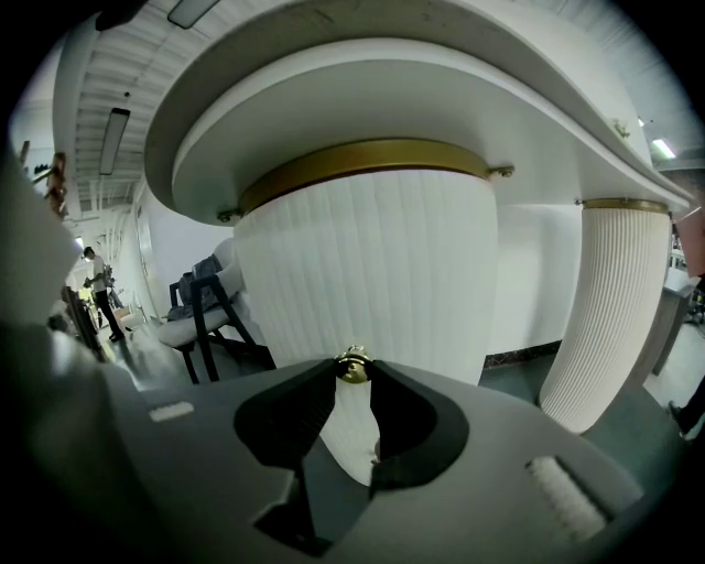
- the depth at the drawer at (369, 274) (centimeters)? Format: JSON
- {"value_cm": 9.8}
- Estimate the camera's range to point (466, 223). Measure in centimeters. Format: JSON
- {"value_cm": 9.2}
- Determine the distance from the drawer at (369, 274) to point (408, 294). Measure in centimeters. Format: JSON
- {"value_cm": 2.8}
- What's the distance to point (454, 197) from the camera position (centimeters)? Format: JSON
- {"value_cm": 8.6}
- Roughly how far is point (353, 219) from point (382, 239) in the actual scene (centimeters)? Format: JSON
- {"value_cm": 2.0}
